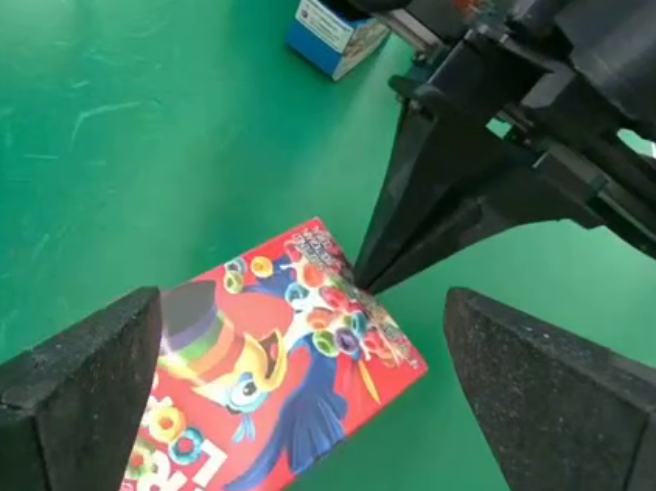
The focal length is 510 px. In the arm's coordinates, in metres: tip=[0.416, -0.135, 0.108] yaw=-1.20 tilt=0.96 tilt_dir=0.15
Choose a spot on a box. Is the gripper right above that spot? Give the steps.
Box: at (288, 358)
Spot straight below the gripper: (220, 397)
Error right in the picture ≈ 0.024 m
Error up in the picture ≈ 0.015 m
Picture right, in the arm's axes = (cos(yaw), sin(yaw)) = (cos(-1.20), sin(-1.20)) = (0.362, -0.932)
Picture up, in the arm's axes = (-sin(yaw), cos(yaw)) = (0.932, 0.362)
Move = error right * picture right + error up * picture up = 0.024 * (0.362, -0.932) + 0.015 * (0.932, 0.362) = (0.023, -0.017) m
Goal = tip + move = (0.416, -0.135) + (0.023, -0.017) = (0.439, -0.152) m
Length of the move = sqrt(0.023^2 + (-0.017)^2) = 0.029 m
Lined up (within 0.02 m)? 0.029 >= 0.02, so no
